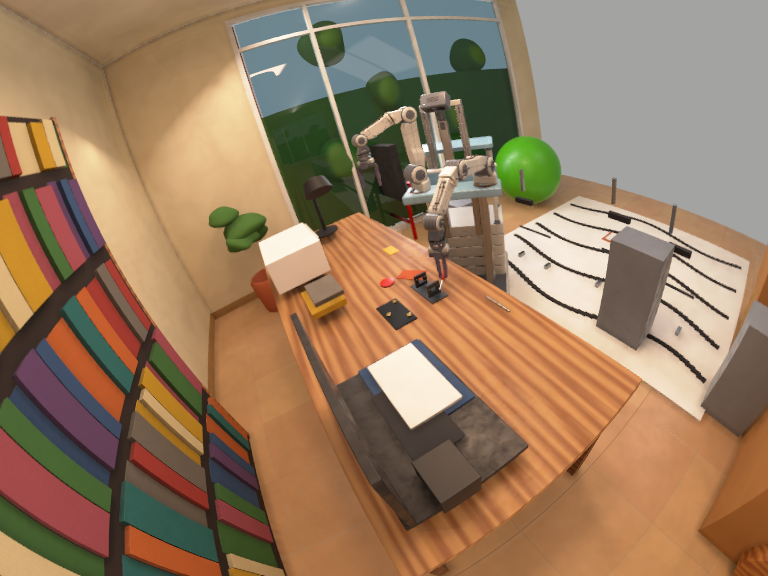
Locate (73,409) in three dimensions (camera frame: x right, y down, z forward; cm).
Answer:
(-78.9, 30.9, 46.3)

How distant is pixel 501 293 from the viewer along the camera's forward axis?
1186 mm

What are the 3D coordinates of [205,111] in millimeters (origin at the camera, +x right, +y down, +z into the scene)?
(-1663, -1644, 2244)

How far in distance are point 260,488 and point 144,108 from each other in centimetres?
321.7

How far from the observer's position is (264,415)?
1863 mm

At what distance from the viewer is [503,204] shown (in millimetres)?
3674

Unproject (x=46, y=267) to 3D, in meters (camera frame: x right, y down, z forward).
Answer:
(-1.023, -0.062, 0.540)

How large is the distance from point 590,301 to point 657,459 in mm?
1239

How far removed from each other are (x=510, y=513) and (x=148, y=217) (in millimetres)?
3130

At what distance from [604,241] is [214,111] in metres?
3.887

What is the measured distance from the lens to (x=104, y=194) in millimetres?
1433

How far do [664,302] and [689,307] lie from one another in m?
0.235

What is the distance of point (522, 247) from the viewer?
2715mm

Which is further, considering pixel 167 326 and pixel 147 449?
pixel 167 326

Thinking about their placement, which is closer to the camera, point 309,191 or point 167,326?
point 309,191

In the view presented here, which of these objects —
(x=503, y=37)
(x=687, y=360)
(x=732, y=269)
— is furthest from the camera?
(x=503, y=37)

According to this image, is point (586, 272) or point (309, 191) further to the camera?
point (586, 272)

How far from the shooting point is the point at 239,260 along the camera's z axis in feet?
9.853

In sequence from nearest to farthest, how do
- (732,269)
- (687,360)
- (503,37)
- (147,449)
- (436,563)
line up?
(436,563), (147,449), (687,360), (732,269), (503,37)

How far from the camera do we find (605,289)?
5.061ft

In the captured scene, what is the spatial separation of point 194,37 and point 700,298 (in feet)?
15.848

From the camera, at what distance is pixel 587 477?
1032 millimetres

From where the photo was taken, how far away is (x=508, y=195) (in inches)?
138.38
